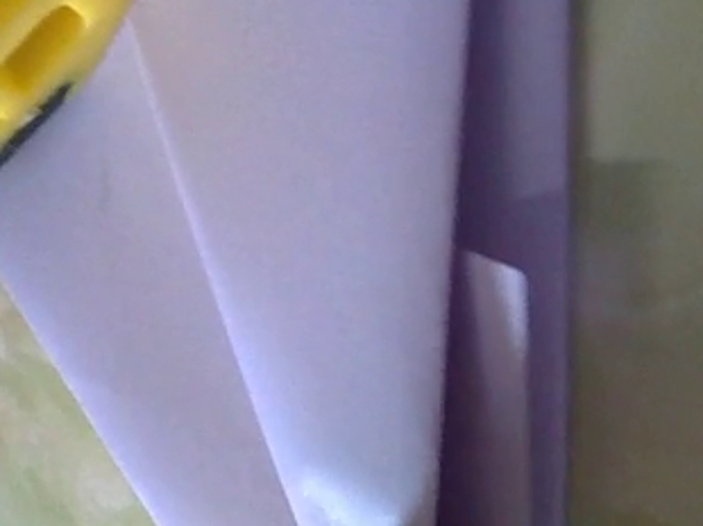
[request] Give me the range from the camera to the paper near (318, 218).
[reply] 7.6 cm
[request] How far back from the lens is the spot at pixel (658, 323)?
[reply] 6.1 cm
[request] Say how far the paper near (318, 218) is from the spot at pixel (275, 314).
[reply] 1.1 cm
[request] what is distance of the spot at pixel (627, 465) to the camera
[reply] 6.5 cm
[request] what is distance of the spot at pixel (450, 150) to the camera
[reply] 6.7 cm
[request] Nearer to camera: the spot at pixel (125, 166), or the spot at pixel (411, 80)?
[reply] the spot at pixel (411, 80)
[request] What's the depth to the spot at pixel (649, 402)?
[reply] 6.3 cm
